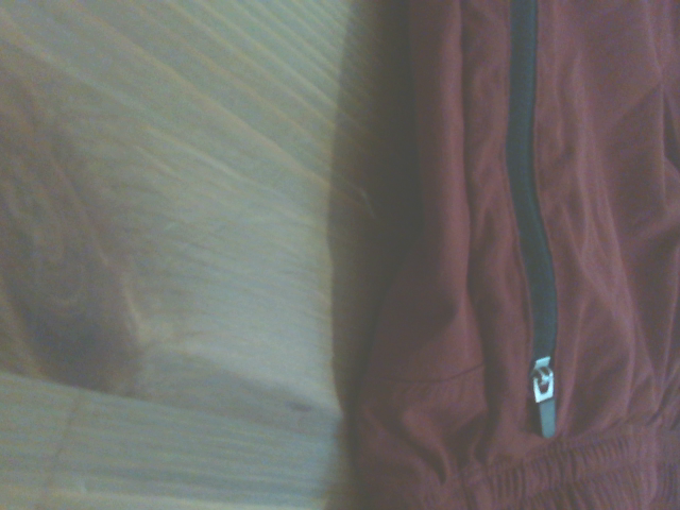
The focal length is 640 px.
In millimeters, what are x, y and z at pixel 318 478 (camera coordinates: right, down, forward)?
(-4, 50, 149)

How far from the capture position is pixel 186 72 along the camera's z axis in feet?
0.389

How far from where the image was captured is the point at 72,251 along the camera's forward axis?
0.349 ft

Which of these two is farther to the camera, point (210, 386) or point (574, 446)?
point (574, 446)

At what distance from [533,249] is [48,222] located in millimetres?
112

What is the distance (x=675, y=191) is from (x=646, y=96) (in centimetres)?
3.9

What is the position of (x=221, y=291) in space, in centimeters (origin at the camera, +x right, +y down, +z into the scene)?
(-2.3, 0.6, 12.7)

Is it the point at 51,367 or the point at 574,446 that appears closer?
the point at 51,367

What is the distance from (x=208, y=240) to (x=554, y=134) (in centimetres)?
9.7

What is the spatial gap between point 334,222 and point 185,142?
0.134ft

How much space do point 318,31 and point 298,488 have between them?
10.1 cm

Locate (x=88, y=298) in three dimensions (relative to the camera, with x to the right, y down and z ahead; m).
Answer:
(-0.042, 0.006, 0.109)

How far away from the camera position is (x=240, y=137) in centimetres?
12.8

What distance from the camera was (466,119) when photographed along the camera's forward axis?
0.495 ft

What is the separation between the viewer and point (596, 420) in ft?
0.624

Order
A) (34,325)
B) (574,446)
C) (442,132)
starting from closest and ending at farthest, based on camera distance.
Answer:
(34,325), (442,132), (574,446)

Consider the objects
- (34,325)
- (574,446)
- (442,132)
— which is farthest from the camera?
(574,446)

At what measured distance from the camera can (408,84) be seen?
16.2cm

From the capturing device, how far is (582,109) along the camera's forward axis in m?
0.183

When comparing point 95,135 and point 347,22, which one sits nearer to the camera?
point 95,135

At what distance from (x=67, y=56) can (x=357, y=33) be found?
0.068 meters

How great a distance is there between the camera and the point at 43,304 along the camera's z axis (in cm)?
10.4

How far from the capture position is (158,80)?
11.5cm
